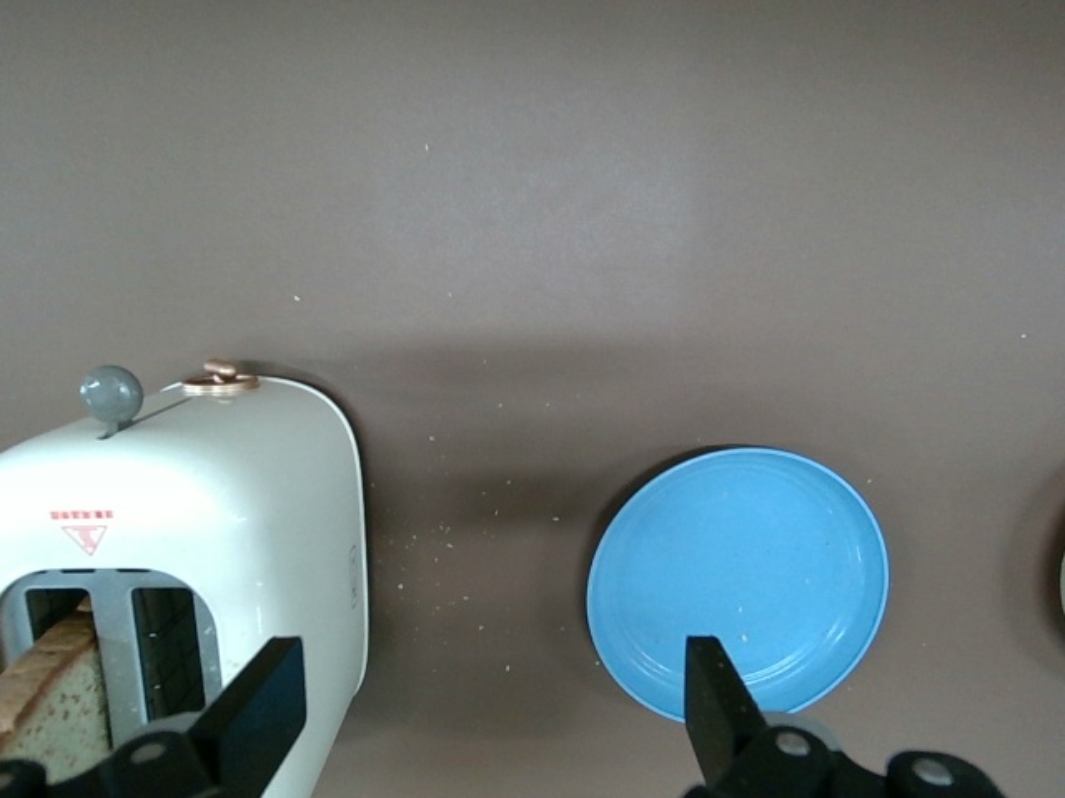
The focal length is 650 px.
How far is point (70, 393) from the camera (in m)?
0.401
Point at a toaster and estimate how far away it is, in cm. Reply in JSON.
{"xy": [197, 507], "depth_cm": 25.5}
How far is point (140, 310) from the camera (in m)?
0.393
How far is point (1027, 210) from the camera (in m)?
0.399
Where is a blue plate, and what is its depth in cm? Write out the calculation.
Location: (744, 547)
Opposite edges: (588, 592), (887, 570)
Span in the image = √((887 - 588)² + (592 - 570)²) = 300 px
True span ≈ 19.8 cm
Distance = focal length · true span / span in the image = 650 · 19.8 / 300 = 42.9 cm
